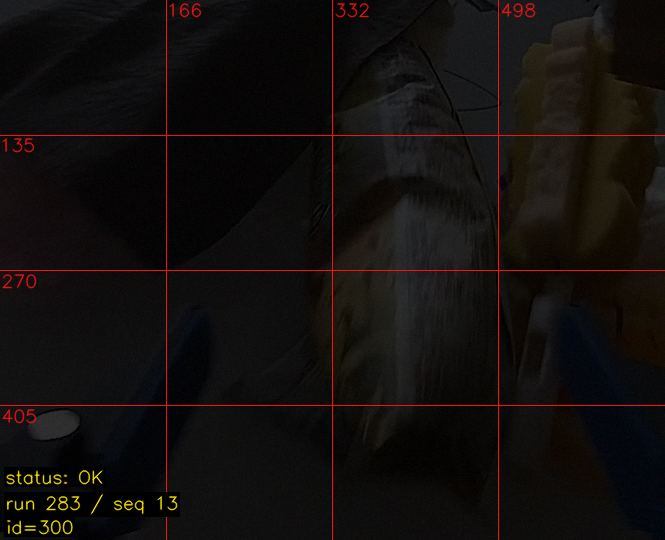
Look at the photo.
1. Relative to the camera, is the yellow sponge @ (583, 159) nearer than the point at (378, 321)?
no
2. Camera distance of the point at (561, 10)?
35.3 cm
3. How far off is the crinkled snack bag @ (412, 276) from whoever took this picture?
12.0 cm
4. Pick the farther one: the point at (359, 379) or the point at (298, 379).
the point at (298, 379)
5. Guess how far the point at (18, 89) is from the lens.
14.4 cm
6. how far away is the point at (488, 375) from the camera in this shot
11.6 cm
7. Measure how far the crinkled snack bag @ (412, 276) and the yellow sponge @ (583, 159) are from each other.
8.0 cm
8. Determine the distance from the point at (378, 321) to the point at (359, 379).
1.3 cm
